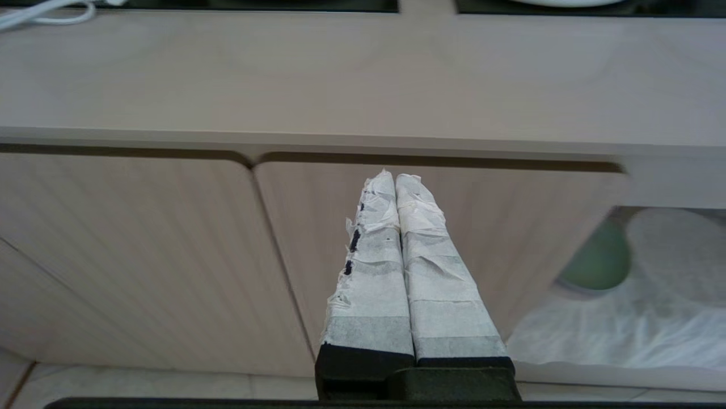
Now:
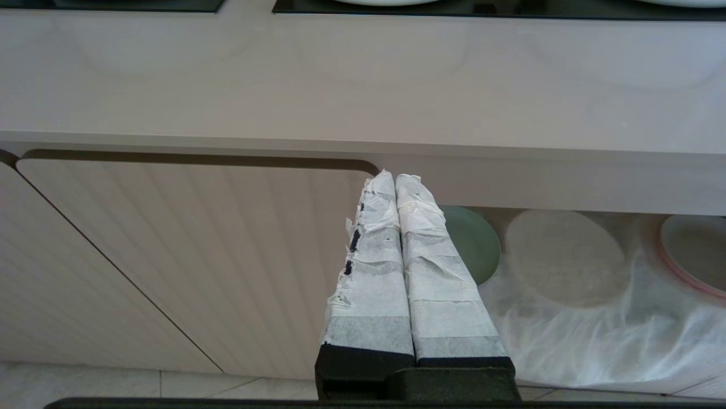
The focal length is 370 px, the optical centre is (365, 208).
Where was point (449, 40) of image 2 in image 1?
[657, 43]
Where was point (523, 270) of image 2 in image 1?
[653, 270]
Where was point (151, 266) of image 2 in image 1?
[329, 270]
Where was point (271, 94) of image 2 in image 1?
[521, 97]
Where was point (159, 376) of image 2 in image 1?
[249, 380]
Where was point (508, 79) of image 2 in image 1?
out of view
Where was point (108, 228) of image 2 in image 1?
[312, 232]
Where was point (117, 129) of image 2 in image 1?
[387, 132]
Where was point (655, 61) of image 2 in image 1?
out of view
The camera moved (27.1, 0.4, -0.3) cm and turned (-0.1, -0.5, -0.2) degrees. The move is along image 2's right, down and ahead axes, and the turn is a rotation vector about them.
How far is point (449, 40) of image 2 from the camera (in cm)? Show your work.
Same point in image 1: (657, 43)
Lens distortion: small
Corrected for the turn = (657, 43) rotated by (0.1, 0.5, 0.2) degrees = (663, 42)
Shift in x = 663 − 449 = 214 px
Pixels from centre = 663 − 365 = 298 px
Depth = (focal length × move right − pixels from centre × move ahead) ÷ shift = (370 × 27.1 − 298 × (-0.3)) ÷ 214 = (10027 − (-89.4)) ÷ 214 = 10116.4 ÷ 214 = 47.3 cm
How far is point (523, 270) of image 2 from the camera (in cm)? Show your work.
Same point in image 1: (653, 270)
Lens distortion: small
Corrected for the turn = (653, 270) rotated by (0.1, 0.5, 0.2) degrees = (658, 271)
Shift in x = 658 − 523 = 135 px
Pixels from centre = 658 − 365 = 293 px
Depth = (focal length × move right − pixels from centre × move ahead) ÷ shift = (370 × 27.1 − 293 × (-0.3)) ÷ 135 = (10027 − (-87.9)) ÷ 135 = 10114.9 ÷ 135 = 74.9 cm
